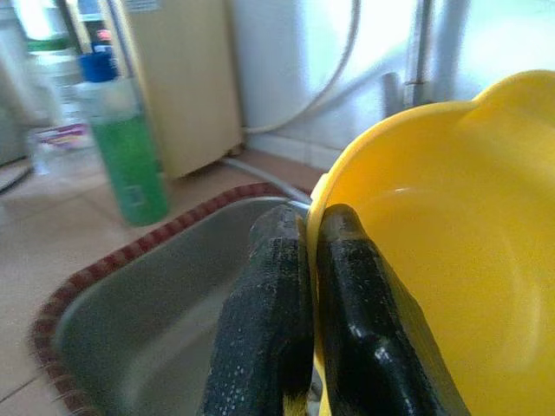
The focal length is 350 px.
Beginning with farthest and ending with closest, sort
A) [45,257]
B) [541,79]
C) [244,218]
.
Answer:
[244,218] → [45,257] → [541,79]

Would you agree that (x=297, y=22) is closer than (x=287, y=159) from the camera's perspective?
Yes

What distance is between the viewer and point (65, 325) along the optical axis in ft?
1.094

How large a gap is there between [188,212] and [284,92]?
222 millimetres

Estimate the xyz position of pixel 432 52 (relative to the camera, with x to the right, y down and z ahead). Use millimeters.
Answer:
(162, -156, 362)

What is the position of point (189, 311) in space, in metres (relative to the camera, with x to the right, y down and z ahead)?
(-0.118, 0.147, 0.481)

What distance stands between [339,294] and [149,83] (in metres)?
0.428

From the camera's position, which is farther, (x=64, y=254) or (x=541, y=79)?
(x=64, y=254)

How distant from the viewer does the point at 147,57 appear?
1.361ft

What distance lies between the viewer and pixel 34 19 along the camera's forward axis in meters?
0.584

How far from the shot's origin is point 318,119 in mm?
494

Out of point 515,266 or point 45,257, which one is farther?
point 45,257

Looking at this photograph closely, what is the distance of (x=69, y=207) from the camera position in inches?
19.39

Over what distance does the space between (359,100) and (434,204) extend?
12.87 inches

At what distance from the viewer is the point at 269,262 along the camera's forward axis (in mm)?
67

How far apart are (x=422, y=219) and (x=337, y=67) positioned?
347 mm

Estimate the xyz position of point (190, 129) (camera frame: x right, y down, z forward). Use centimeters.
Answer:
(-11.9, -10.3, 49.0)

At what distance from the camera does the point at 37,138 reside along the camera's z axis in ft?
1.946

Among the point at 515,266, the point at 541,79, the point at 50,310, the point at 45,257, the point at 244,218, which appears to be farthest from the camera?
the point at 244,218

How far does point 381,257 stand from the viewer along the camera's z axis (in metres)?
0.071

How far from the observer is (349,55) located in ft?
1.382

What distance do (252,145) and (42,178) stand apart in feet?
1.148

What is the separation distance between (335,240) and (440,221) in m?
0.084
